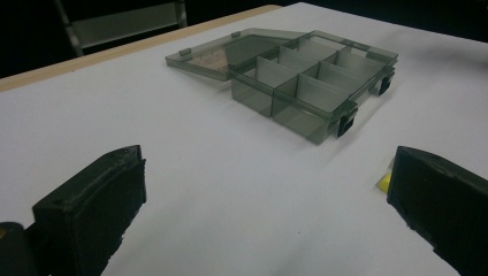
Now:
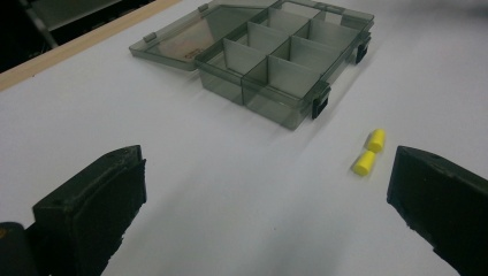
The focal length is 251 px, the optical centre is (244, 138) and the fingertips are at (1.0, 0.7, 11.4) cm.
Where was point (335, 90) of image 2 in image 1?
[360, 114]
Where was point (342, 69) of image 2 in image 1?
[366, 98]
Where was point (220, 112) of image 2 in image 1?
[247, 121]
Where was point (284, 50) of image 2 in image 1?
[313, 73]
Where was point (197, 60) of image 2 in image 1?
[232, 70]
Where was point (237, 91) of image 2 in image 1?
[267, 103]
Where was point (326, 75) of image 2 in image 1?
[354, 96]
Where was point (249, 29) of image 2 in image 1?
[280, 52]
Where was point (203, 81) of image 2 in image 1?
[233, 92]
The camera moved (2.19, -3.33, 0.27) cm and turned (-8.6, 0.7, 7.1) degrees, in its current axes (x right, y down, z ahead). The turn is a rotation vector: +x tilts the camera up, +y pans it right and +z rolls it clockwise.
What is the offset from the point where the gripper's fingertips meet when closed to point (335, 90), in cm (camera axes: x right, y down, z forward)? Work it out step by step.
In image 1: (360, 114)
Lens distortion: small
Without the rotation = (360, 114) rotated by (8.6, -0.7, -7.1) degrees = (353, 61)
Disparity in y = 61 - 90 = -29 px
Pixels from centre = 61 - 138 = -77 px
Depth = (focal length * move down - pixels from centre * move ahead) / disparity = (251 * (-3.33) - (-77) * 0.27) / (-29) = (-835.83 - (-20.79)) / (-29) = -815.04 / (-29) = 28.1 cm
Right of the camera = (x - centre x) * depth / focal length = (335 - 244) * 28.1 / 251 = 10.2 cm
Down from the camera = (y - centre y) * depth / focal length = (90 - 138) * 28.1 / 251 = -5.4 cm
Offset = (right, down, depth) - fingertips = (10.2, -5.4, 28.1) - (1.0, 0.7, 11.4) = (9.2, -6.1, 16.7) cm
Between the fingers? no
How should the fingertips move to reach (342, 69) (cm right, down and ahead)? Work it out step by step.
In image 1: (366, 98)
Lens distortion: small
Without the rotation = (366, 98) rotated by (8.6, -0.7, -7.1) degrees = (359, 43)
Disparity in y = 43 - 69 = -26 px
Pixels from centre = 43 - 138 = -95 px
Depth = (focal length * move down - pixels from centre * move ahead) / disparity = (251 * (-3.33) - (-95) * 0.27) / (-26) = (-835.83 - (-25.65)) / (-26) = -810.18 / (-26) = 31.2 cm
Right of the camera = (x - centre x) * depth / focal length = (342 - 244) * 31.2 / 251 = 12.2 cm
Down from the camera = (y - centre y) * depth / focal length = (69 - 138) * 31.2 / 251 = -8.6 cm
Offset = (right, down, depth) - fingertips = (12.2, -8.6, 31.2) - (1.0, 0.7, 11.4) = (11.2, -9.3, 19.8) cm
Between the fingers? no
